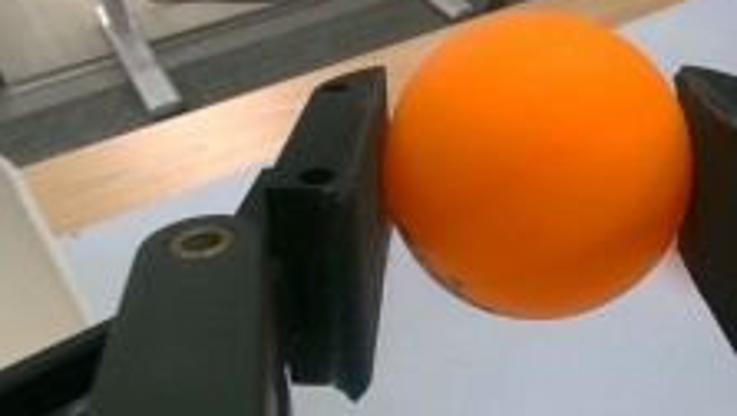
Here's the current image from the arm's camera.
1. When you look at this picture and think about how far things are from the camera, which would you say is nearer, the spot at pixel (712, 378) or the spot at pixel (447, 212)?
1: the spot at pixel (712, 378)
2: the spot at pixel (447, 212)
2: the spot at pixel (447, 212)
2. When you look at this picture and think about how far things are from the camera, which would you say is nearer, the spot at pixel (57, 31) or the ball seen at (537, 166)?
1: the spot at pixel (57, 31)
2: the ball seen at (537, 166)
2: the ball seen at (537, 166)
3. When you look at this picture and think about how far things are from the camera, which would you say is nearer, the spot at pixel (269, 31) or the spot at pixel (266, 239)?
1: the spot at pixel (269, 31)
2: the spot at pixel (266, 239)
2: the spot at pixel (266, 239)
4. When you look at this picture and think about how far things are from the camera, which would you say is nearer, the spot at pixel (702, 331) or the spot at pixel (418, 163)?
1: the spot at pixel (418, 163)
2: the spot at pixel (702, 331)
1: the spot at pixel (418, 163)
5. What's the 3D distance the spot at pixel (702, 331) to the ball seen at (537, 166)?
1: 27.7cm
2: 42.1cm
1: 27.7cm
